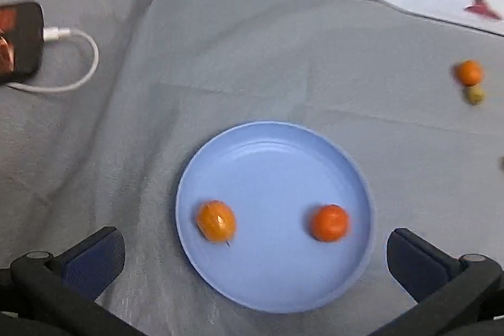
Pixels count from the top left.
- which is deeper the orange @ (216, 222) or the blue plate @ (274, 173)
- The blue plate
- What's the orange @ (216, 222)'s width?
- 0.034 m
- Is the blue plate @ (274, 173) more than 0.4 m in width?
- No
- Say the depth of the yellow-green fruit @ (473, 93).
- 0.505 m
